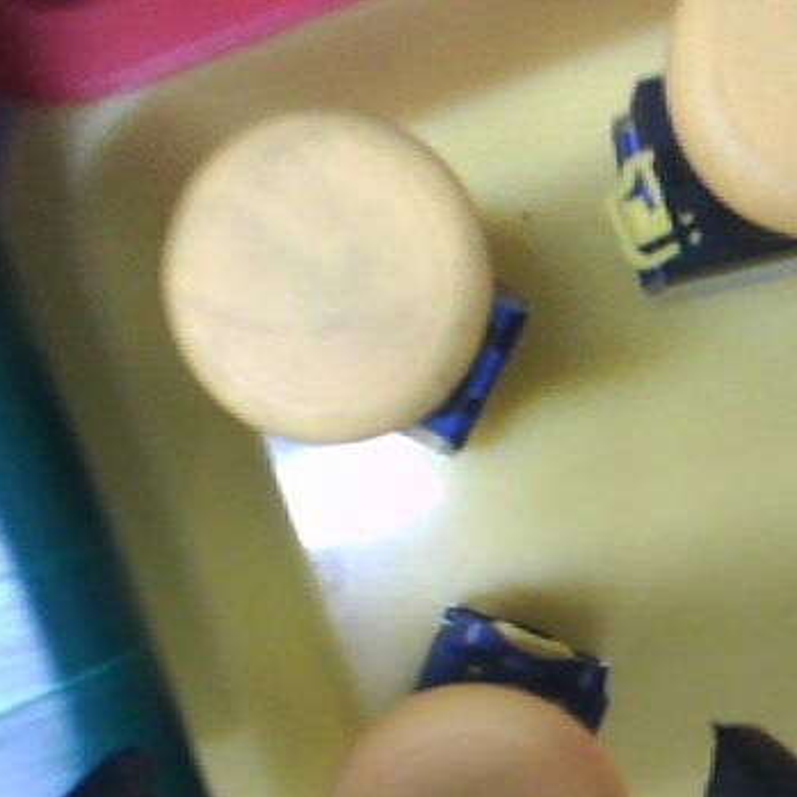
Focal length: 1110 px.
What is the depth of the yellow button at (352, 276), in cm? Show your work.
Physical size ~ 4.0 cm
Edge pixels: (163, 276), (492, 276)
Apparent size = 492 - 163 = 329 px
Distance = focal length * physical size / apparent size = 1110 * 4.0 / 329 = 13.5 cm
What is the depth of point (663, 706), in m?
0.21
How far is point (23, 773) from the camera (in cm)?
14.7
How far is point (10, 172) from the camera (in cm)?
18.1
